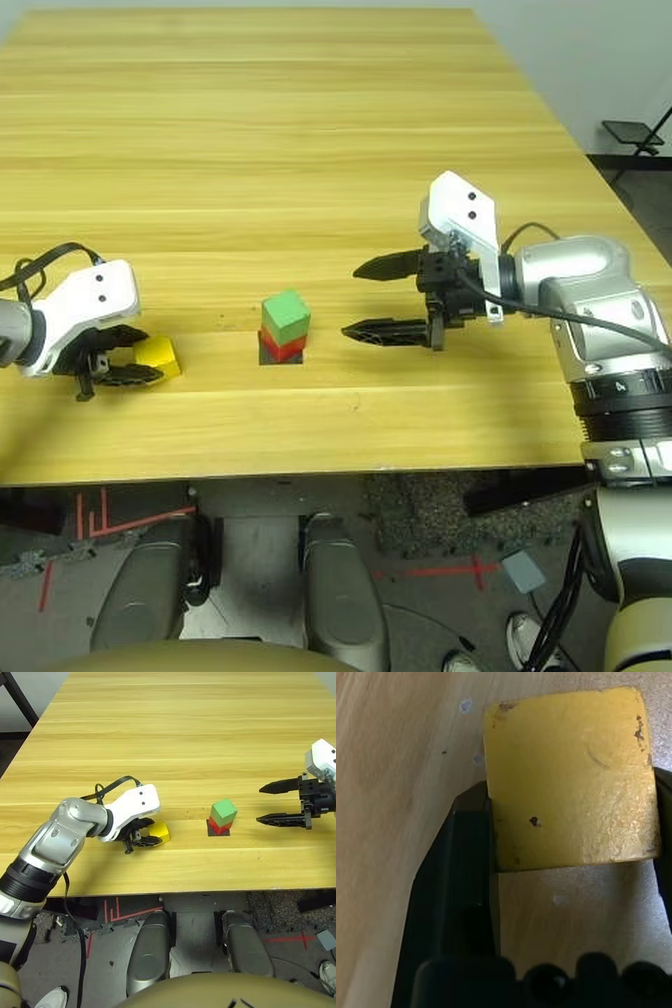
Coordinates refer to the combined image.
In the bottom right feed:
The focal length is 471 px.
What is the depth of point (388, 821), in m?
0.150
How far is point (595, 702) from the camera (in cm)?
11.1
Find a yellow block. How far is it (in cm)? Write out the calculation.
Location: (575, 782)
Opposite edges: (561, 694), (580, 864)
Span in pixels = √((580 - 561)² + (864 - 694)²) = 171 px
Physical span ≈ 4.0 cm
Depth = focal length × physical span / span in pixels = 471 × 4.0 / 171 = 11.0 cm
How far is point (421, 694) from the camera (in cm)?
15.4
